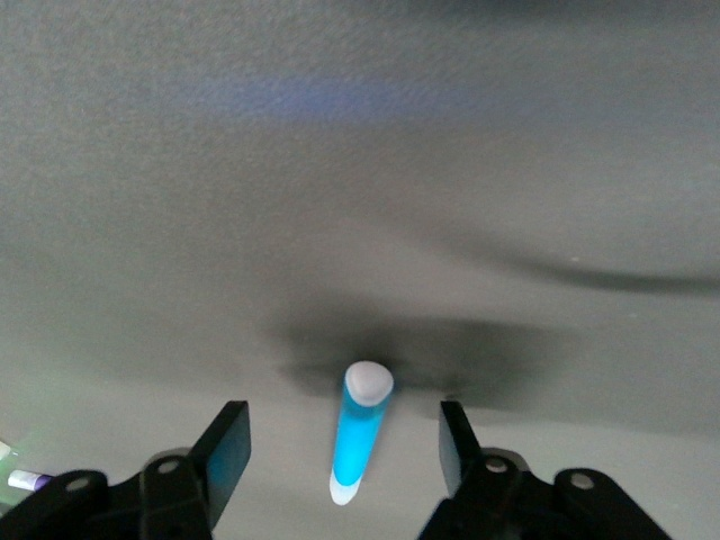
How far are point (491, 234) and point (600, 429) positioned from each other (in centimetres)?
9.5

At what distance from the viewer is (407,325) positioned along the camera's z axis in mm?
124

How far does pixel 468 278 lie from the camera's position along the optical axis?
105 mm

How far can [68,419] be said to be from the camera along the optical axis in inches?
10.60

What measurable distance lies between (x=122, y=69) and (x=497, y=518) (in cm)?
11.3

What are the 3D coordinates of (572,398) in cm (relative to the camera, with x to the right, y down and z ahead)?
(6.5, 4.0, 13.5)

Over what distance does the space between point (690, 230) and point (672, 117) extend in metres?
0.03

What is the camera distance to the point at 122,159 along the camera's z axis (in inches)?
3.92

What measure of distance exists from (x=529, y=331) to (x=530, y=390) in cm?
3.2

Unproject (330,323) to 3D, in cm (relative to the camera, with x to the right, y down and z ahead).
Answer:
(-1.0, 1.6, 13.1)

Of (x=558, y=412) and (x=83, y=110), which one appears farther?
(x=558, y=412)

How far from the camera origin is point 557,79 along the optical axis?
6.8cm

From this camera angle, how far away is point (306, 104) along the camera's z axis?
8.0 cm

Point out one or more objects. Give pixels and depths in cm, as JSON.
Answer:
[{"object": "blue marker", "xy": [358, 440], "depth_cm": 15.6}]

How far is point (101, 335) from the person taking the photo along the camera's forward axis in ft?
0.56

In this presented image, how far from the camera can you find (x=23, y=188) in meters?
0.11

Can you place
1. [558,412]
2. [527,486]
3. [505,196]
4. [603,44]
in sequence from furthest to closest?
[558,412], [527,486], [505,196], [603,44]

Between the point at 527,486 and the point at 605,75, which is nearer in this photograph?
the point at 605,75
